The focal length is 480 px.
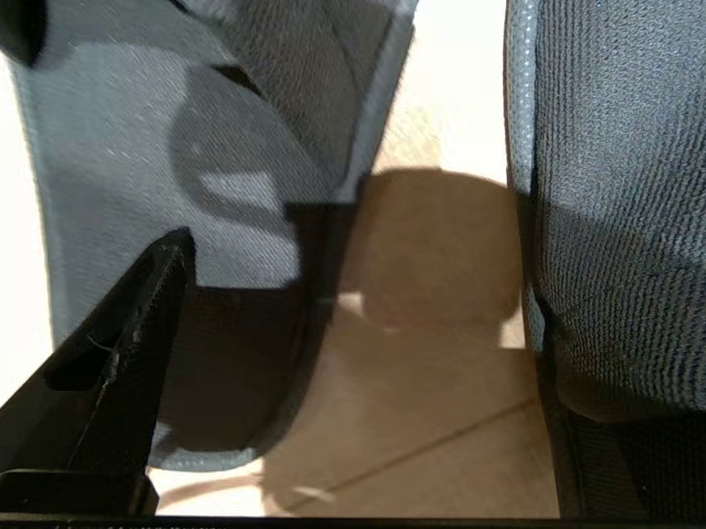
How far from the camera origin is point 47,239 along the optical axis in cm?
13.1

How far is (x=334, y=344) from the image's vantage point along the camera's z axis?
5.84 inches

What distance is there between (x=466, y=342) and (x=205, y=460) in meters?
0.09

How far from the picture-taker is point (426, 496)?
0.16 metres

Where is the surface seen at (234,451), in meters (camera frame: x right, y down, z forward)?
(-0.038, 0.060, 0.152)

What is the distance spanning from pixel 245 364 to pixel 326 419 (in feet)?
0.11

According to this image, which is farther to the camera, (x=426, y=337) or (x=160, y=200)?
(x=426, y=337)

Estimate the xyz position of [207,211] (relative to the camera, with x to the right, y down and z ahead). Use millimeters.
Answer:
(-40, -14, 127)

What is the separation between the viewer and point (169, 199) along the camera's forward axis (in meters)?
0.13

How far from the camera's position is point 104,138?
123mm

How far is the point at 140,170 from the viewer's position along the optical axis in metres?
0.12

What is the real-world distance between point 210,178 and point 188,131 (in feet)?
0.04

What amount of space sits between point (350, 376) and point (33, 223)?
103 millimetres

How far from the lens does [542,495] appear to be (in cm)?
16.0

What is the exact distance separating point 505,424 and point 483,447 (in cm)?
1.1

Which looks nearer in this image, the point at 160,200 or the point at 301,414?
the point at 160,200

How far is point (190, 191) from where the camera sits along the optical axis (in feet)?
0.41

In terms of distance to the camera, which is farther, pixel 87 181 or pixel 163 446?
pixel 163 446

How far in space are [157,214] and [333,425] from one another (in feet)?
0.28

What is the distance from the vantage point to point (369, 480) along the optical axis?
16.0 cm

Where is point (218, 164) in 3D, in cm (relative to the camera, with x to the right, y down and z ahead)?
(-3.6, -2.7, 12.5)
